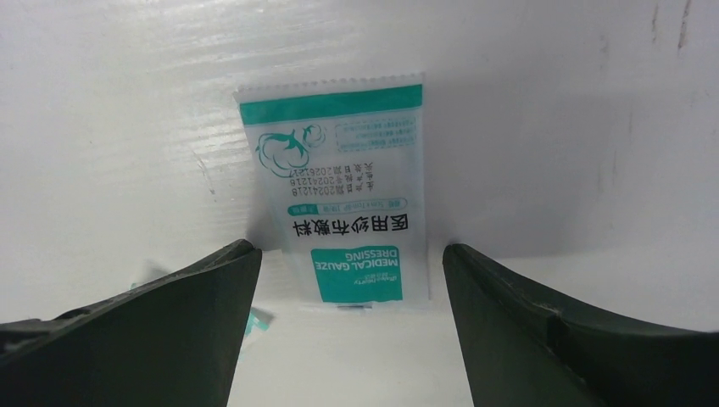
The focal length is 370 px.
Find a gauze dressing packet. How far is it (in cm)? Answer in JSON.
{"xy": [333, 131], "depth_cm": 12.3}
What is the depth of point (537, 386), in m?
0.073
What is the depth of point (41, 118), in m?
0.124
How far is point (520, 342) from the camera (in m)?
0.081
